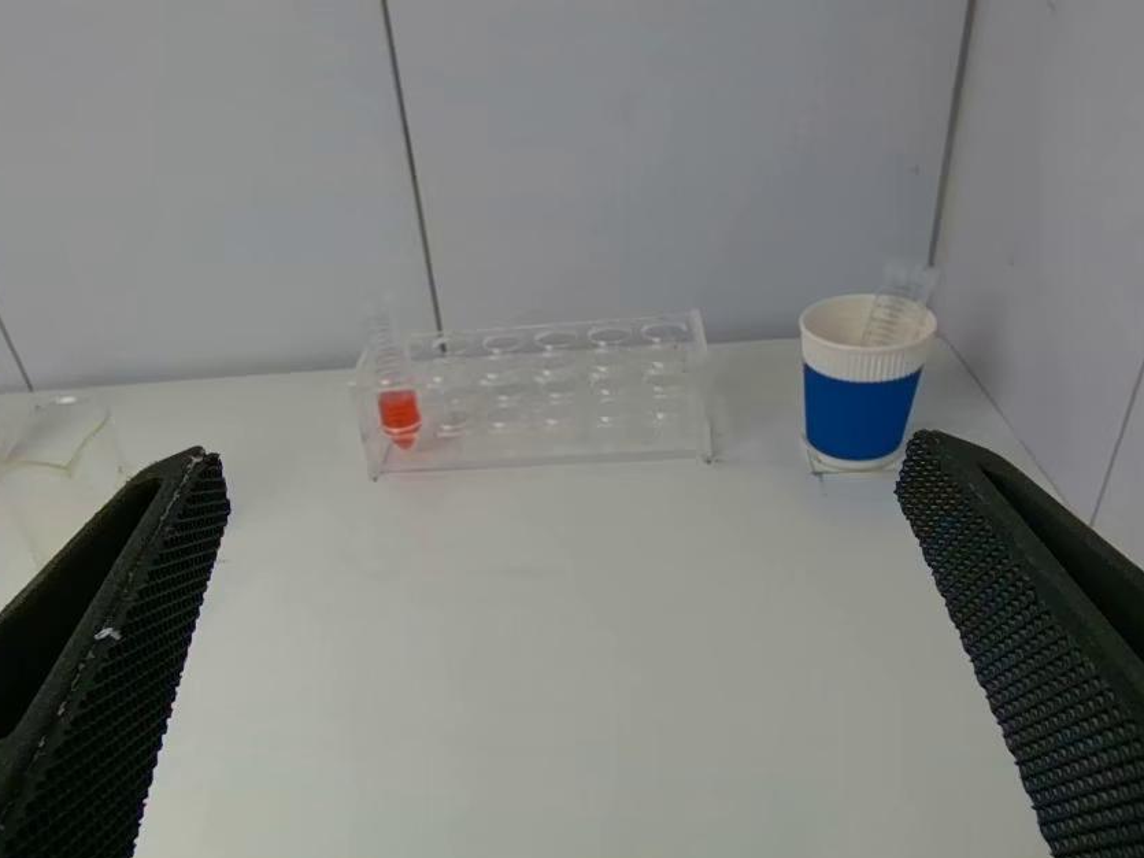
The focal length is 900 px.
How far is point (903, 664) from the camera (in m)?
0.432
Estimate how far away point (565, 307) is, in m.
0.747
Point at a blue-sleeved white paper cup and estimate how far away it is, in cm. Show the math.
Position in the image: (862, 378)
Endpoints: (868, 293), (868, 468)
Size in pixels = 468 − 293 = 175 px
Actual size ≈ 10.9 cm
Distance from the camera = focal length × actual size / size in pixels = 900 × 10.9 / 175 = 56.1 cm
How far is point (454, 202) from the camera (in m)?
0.702
